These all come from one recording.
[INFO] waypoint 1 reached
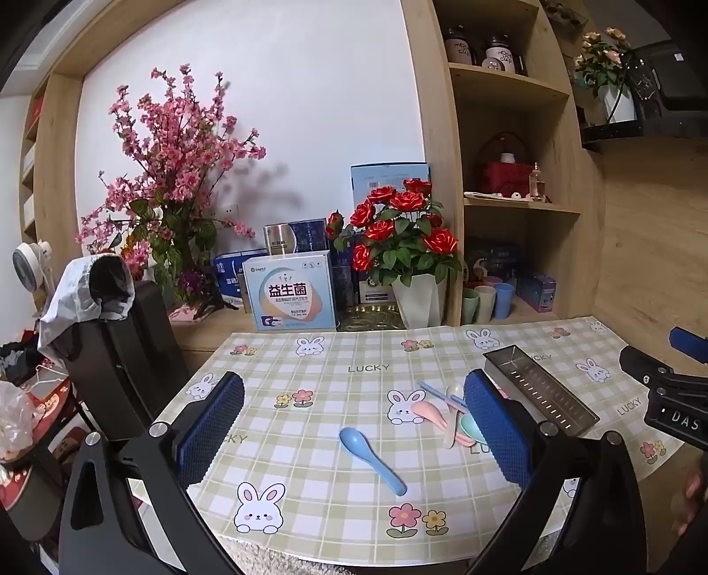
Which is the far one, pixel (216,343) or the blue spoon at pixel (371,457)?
pixel (216,343)

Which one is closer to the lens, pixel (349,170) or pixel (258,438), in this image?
pixel (258,438)

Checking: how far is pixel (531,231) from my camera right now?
34.9 inches

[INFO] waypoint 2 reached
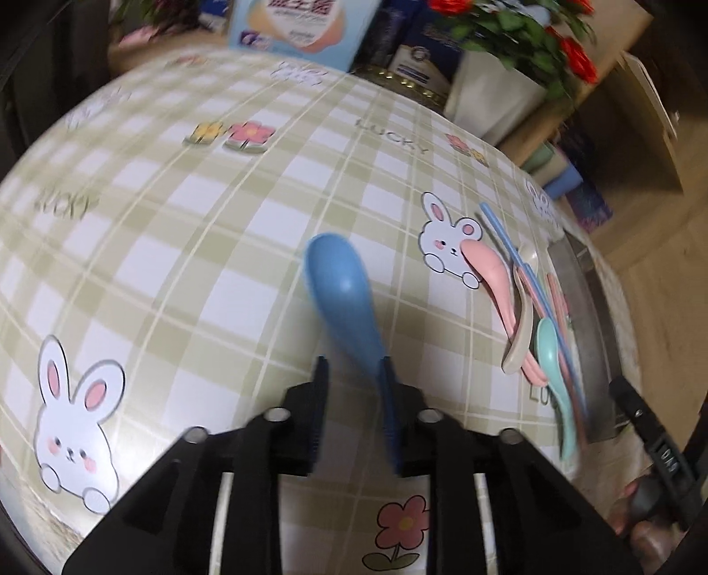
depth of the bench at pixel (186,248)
5.6 inches

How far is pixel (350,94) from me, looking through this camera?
11.9 inches

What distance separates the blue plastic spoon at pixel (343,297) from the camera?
5.4 inches

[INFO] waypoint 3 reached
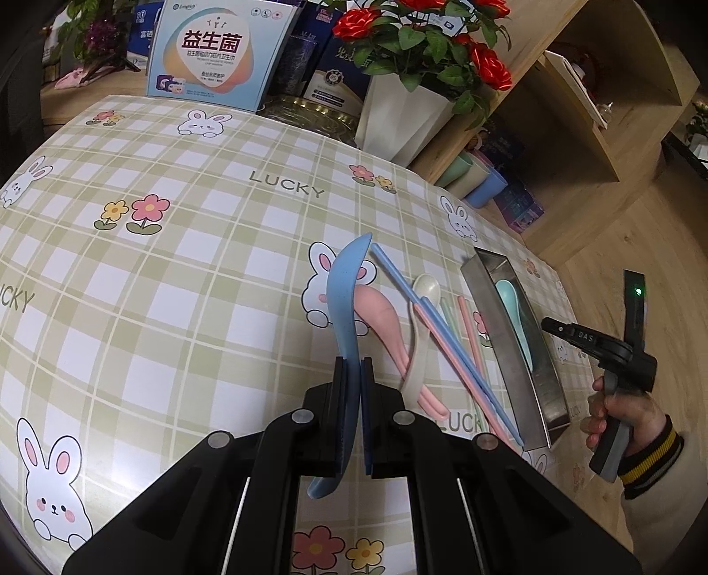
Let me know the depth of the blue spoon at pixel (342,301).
5.2 inches

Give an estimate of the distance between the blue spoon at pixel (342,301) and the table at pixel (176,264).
6.0 inches

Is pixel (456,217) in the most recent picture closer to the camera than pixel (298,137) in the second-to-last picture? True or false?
false

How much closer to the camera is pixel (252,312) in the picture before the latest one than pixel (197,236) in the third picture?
2.8 inches

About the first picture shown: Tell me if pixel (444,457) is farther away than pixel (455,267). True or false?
false

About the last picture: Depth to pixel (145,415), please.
5.0 inches

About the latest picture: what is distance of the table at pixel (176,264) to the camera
7.5 inches

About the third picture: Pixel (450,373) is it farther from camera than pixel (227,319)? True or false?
true

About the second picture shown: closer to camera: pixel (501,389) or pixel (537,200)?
pixel (501,389)

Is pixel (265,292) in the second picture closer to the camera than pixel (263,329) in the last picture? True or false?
true

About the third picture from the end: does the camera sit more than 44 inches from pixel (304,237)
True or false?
false

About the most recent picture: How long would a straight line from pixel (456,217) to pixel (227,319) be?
17.0 inches

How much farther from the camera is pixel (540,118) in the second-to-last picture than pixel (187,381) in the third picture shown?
6.8 inches

